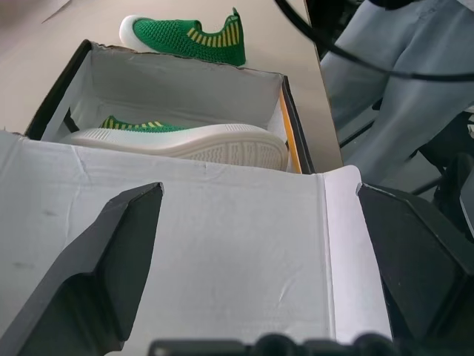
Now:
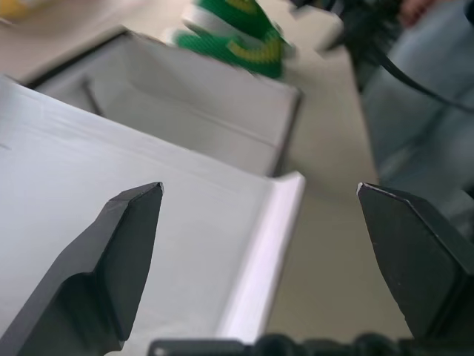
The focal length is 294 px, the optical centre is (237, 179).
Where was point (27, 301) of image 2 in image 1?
on the gripper
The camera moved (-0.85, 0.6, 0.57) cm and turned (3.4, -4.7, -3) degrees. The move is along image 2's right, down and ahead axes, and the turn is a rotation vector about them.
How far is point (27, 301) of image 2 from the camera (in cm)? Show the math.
Same point in image 1: it moves with the camera, so can't triangulate
Depth by eye ~ 5.7 cm
